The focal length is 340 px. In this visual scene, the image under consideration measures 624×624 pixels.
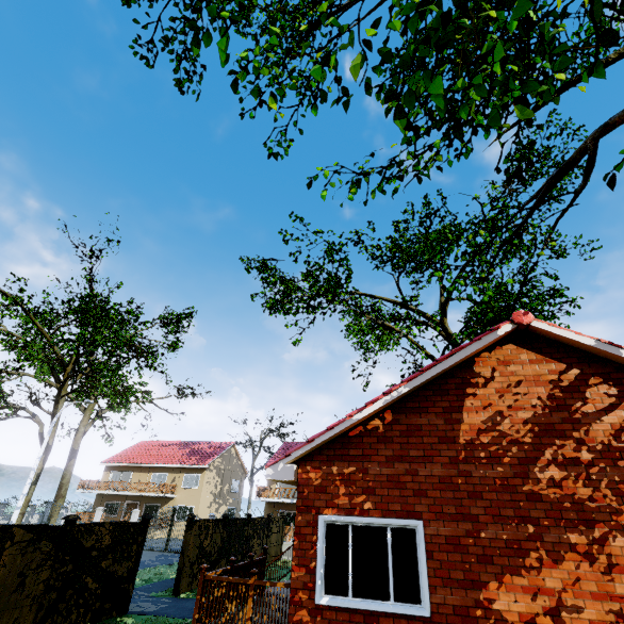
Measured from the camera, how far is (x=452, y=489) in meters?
6.40

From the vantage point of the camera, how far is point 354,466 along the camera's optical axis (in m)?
7.04

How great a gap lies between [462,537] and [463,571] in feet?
1.68

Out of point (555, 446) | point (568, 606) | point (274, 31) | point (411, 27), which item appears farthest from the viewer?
point (555, 446)

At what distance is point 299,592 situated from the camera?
619 centimetres

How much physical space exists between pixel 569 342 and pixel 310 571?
700 cm

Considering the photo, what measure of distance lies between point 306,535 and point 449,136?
25.9ft

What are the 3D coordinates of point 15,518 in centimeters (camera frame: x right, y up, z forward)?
(-1682, -1178, 1948)

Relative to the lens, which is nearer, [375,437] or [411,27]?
[411,27]

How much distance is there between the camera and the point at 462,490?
6.34 m

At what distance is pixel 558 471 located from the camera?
20.0ft

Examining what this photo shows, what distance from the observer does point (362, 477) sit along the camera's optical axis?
6.90 m

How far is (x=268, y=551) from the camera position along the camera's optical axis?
20244 millimetres

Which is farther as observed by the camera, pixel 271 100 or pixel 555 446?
pixel 555 446

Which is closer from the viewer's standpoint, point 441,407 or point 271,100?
point 271,100

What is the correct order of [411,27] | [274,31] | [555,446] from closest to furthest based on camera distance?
1. [411,27]
2. [274,31]
3. [555,446]

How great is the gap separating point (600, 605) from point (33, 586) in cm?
1141

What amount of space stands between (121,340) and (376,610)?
2218 centimetres

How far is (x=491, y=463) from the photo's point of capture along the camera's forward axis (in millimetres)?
6440

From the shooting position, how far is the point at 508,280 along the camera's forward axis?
9248 mm

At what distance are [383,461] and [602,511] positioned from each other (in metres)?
3.77

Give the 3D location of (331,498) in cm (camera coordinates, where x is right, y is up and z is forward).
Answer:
(41, -384, 684)

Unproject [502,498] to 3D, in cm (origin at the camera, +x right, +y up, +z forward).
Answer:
(353, -348, 612)
